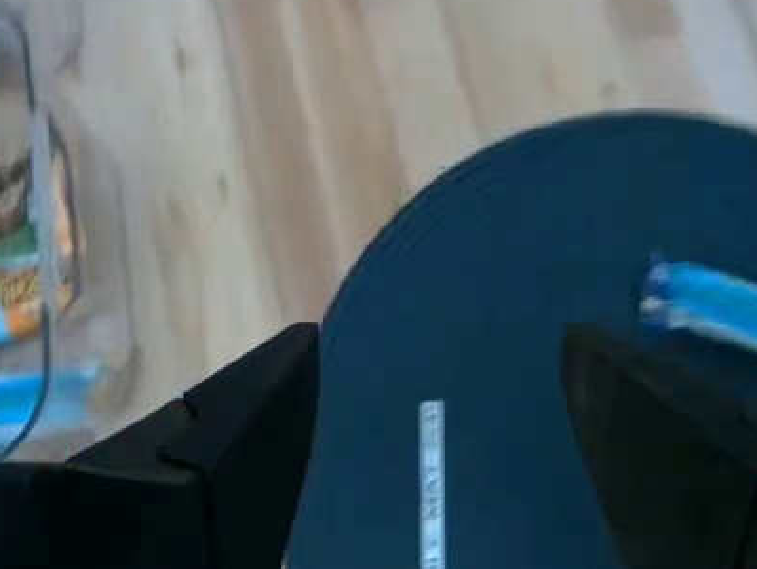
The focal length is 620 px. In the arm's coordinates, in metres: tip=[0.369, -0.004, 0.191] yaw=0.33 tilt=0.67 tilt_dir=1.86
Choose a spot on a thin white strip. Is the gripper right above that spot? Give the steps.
Thin white strip: at (430, 465)
Where the gripper would land: (401, 411)
Offset right in the picture ≈ 0.014 m
Offset up in the picture ≈ -0.025 m
Picture right, in the arm's axes = (cos(yaw), sin(yaw)) = (cos(0.33), sin(0.33)) = (0.946, 0.324)
Picture up, in the arm's axes = (-sin(yaw), cos(yaw)) = (-0.324, 0.946)
Move = offset right × picture right + offset up × picture up = 0.014 × (0.946, 0.324) + (-0.025) × (-0.324, 0.946) = (0.021, -0.019) m
Goal = tip + move = (0.369, -0.004) + (0.021, -0.019) = (0.390, -0.023) m
Length of the move = √(0.021² + (-0.019)²) = 0.028 m
Lined up (within 0.02 m)? 0.028 ≥ 0.02, so no
